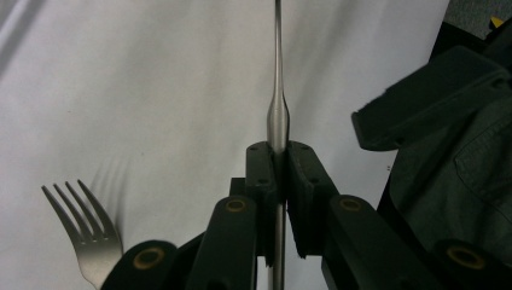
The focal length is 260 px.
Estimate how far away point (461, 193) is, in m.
0.219
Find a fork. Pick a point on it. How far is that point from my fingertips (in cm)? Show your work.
Where the fingertips would meet: at (278, 162), depth ≈ 11.4 cm
Fork: at (97, 244), depth ≈ 14.4 cm
Ahead = object depth − fingertip depth = 14.4 − 11.4 = 3.0 cm
Right of the fingertips ≈ -9.8 cm
Down from the fingertips ≈ 4.8 cm
Total distance = √(ahead² + right² + down²) = √(3.0² + (-9.8)² + 4.8²) = 11.3 cm
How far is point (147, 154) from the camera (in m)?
0.151
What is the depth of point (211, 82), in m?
0.158
